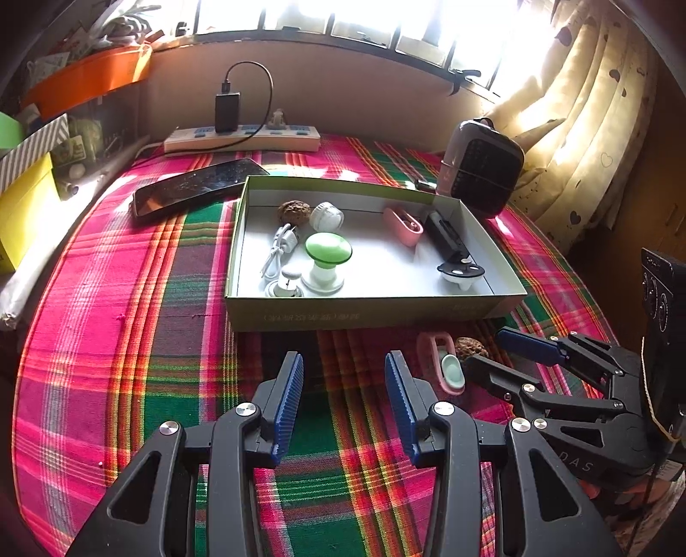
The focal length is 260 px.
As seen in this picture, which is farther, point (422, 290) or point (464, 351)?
point (422, 290)

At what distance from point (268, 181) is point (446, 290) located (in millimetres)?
193

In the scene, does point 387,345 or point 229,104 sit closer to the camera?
point 387,345

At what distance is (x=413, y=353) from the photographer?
177mm

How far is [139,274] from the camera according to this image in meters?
0.168

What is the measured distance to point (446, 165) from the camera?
1.006 feet

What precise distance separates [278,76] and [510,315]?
0.563 meters

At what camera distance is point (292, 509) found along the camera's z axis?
9.8 centimetres

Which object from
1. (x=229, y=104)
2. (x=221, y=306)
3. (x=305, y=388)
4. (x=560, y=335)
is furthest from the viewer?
(x=229, y=104)

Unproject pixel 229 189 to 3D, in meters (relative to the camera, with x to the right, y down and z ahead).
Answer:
(-0.122, -0.109, 0.251)

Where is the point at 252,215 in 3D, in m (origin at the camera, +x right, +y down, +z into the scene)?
(-0.085, -0.071, 0.234)

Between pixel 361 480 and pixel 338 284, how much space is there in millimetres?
135

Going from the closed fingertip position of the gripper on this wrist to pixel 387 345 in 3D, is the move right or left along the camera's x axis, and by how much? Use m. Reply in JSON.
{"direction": "right", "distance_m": 0.031}

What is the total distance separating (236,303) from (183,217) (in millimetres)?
153

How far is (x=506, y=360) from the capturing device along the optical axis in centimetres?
18.9

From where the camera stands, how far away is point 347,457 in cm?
12.4

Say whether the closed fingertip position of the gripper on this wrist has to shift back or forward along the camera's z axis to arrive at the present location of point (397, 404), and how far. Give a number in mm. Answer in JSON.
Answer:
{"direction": "back", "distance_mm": 39}

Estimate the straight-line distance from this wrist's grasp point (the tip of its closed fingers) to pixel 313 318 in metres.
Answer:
0.036

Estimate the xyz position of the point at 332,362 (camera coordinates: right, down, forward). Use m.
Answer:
(-0.006, 0.045, 0.160)

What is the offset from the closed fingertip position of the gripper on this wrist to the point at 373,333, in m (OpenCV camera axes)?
(0.021, -0.005, 0.050)

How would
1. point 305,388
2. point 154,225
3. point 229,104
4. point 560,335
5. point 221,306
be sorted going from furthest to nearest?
point 229,104, point 560,335, point 154,225, point 221,306, point 305,388

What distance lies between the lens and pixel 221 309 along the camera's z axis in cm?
16.7

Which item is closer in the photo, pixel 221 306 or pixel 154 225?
pixel 221 306

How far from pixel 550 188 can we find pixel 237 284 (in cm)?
86.5

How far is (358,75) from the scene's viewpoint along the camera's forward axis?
0.410m

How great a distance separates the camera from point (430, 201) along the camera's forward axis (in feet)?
0.910

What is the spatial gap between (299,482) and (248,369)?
2.83 inches
